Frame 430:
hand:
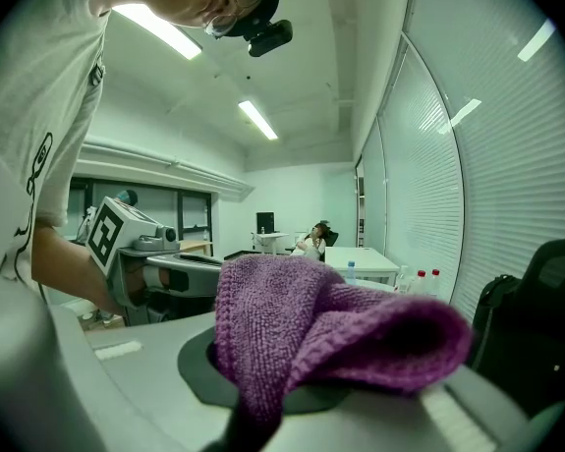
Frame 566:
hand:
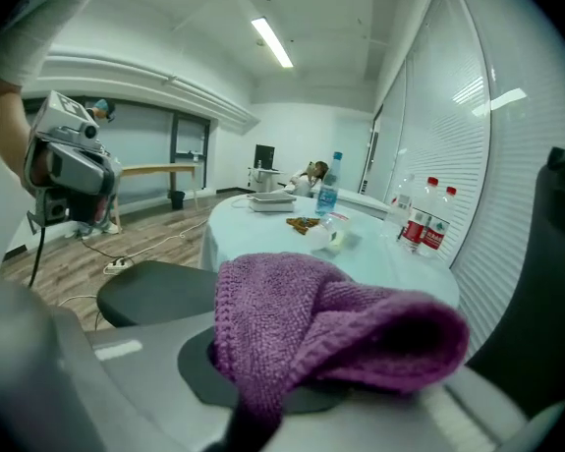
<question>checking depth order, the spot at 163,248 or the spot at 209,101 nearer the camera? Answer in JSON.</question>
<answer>{"value": "spot at 163,248"}</answer>
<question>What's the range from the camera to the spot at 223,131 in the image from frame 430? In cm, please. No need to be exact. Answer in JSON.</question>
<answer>{"value_cm": 320}</answer>
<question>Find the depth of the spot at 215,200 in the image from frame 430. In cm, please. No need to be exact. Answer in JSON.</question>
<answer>{"value_cm": 367}</answer>
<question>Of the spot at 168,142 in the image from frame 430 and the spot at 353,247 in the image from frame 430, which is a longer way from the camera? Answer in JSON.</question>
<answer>{"value": "spot at 353,247 in the image from frame 430"}</answer>
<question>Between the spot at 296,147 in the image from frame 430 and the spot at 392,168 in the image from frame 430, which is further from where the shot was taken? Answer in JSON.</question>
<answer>{"value": "spot at 296,147 in the image from frame 430"}</answer>
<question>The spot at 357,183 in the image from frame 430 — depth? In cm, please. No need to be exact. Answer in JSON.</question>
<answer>{"value_cm": 331}</answer>
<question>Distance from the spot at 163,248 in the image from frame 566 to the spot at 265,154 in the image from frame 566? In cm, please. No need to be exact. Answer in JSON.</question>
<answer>{"value_cm": 258}</answer>
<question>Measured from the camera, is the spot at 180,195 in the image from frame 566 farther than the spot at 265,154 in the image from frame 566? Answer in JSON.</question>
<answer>{"value": false}</answer>
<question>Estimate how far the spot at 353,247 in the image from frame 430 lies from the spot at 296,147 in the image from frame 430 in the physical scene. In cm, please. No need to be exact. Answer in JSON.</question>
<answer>{"value_cm": 305}</answer>
